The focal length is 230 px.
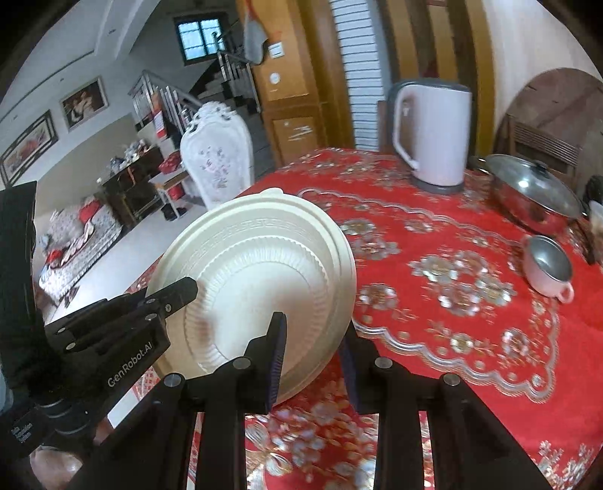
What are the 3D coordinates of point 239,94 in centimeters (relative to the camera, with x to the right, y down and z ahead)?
(-108.1, -260.1, 286.5)

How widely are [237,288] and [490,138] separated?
110.4 cm

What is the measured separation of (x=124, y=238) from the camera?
240.9 centimetres

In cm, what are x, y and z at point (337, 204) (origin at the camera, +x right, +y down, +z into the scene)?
(6.1, -11.3, 46.2)

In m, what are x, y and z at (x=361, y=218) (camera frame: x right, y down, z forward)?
(0.098, -0.074, 0.411)

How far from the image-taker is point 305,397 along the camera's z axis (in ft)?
0.69

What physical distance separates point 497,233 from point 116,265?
3016 millimetres

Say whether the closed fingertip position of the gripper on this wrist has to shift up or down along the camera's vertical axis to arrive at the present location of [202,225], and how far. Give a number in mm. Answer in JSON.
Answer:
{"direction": "up", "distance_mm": 63}

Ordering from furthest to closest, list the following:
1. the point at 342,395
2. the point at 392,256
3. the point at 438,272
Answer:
the point at 392,256
the point at 438,272
the point at 342,395

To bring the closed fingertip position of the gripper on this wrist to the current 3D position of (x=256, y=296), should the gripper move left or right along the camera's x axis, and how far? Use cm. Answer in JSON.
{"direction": "left", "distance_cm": 4.0}

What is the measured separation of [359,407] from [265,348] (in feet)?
0.15

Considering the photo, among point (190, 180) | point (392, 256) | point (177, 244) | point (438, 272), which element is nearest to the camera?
point (177, 244)

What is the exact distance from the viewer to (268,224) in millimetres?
171

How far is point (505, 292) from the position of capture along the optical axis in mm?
237

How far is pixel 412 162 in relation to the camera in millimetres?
433

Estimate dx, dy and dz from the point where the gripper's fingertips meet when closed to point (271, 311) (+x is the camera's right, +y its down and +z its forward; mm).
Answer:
(-27, 1, 32)

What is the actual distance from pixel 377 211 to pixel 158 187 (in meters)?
2.55

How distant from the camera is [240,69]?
2527 mm

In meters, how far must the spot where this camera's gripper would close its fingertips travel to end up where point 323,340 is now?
0.03

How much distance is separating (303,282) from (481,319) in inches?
9.37

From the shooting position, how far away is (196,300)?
167 millimetres

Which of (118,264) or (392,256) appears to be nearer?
(392,256)

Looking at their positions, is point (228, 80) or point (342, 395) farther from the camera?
point (228, 80)

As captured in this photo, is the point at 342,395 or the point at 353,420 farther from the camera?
the point at 342,395

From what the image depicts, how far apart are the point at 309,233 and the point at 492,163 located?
1.662 feet

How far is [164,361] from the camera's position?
121 mm

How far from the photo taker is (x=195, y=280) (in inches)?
6.22
